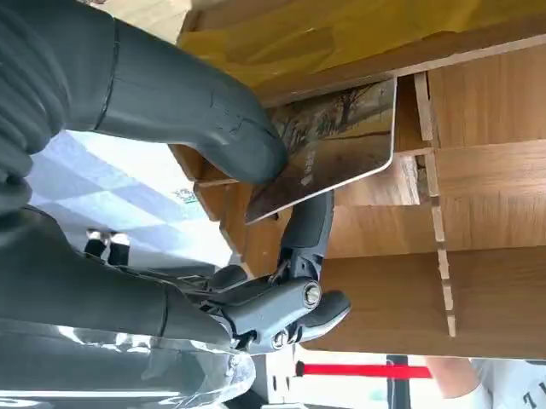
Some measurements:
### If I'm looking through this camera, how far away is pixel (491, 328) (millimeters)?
216

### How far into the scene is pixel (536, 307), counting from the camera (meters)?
0.211

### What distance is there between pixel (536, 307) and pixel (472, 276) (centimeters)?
3.8

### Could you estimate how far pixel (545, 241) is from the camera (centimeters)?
22.1

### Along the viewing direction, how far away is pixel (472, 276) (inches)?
9.3

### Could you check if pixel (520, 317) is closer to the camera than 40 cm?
yes

